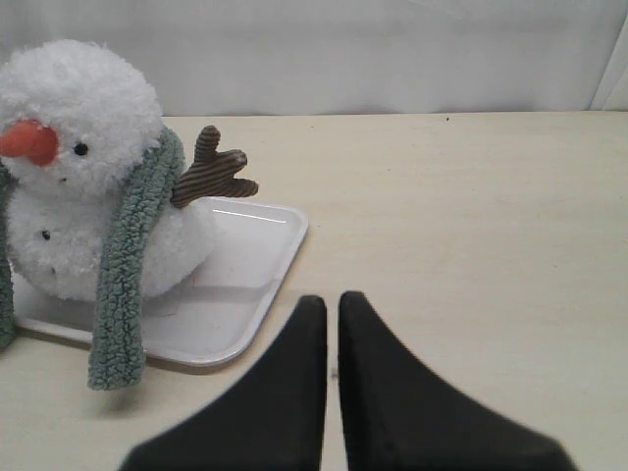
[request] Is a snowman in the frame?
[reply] yep
